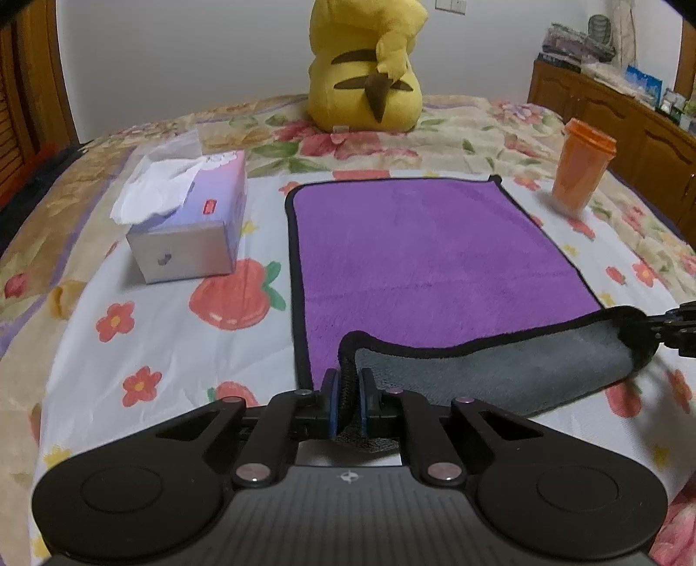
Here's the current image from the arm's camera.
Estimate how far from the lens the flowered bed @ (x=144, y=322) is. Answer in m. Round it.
0.22 metres
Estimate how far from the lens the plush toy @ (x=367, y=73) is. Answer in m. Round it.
0.48 metres
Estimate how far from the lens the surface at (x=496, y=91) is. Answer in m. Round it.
1.41 metres
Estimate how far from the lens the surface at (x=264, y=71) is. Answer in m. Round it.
1.18 metres
